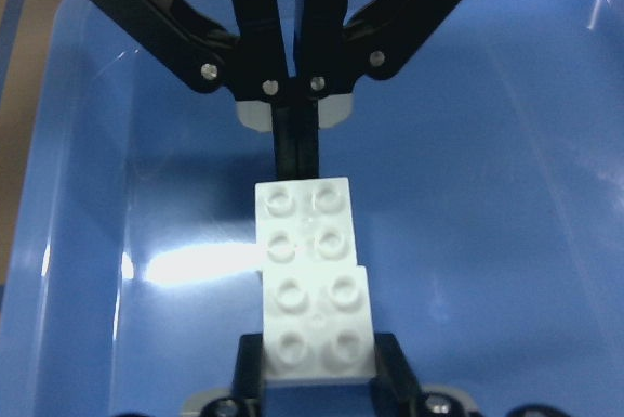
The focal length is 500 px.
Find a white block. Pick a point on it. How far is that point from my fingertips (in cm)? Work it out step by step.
Where the fingertips would meet: at (318, 367), depth: about 16.0 cm
White block: at (317, 312), depth: about 14.6 cm
Forward = object depth - fingertip depth = 14.6 - 16.0 = -1.4 cm
Right of the fingertips: about -0.1 cm
Down from the fingertips: about -2.1 cm
Total distance = sqrt(forward^2 + right^2 + down^2) = sqrt((-1.4)^2 + (-0.1)^2 + (-2.1)^2) = 2.5 cm
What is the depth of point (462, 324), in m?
0.161
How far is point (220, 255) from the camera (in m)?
0.182
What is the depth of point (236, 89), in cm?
15.5
